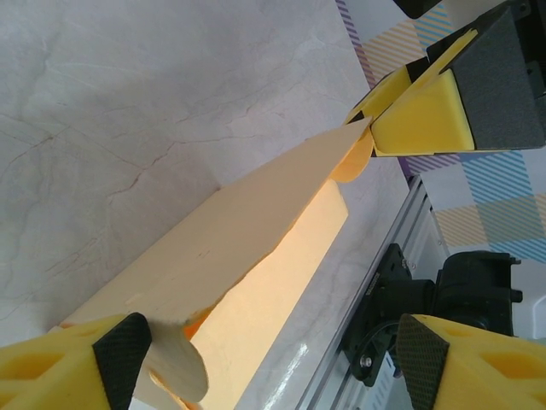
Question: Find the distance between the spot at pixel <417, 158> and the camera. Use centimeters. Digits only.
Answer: 63.9

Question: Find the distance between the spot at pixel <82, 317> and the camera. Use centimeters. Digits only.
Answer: 16.5

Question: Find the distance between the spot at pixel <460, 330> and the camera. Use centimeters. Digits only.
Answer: 7.8

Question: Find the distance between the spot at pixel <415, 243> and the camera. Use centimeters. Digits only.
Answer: 56.6

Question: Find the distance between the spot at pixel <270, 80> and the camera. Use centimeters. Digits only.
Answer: 35.3

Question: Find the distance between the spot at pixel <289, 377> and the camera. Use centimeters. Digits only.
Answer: 29.6

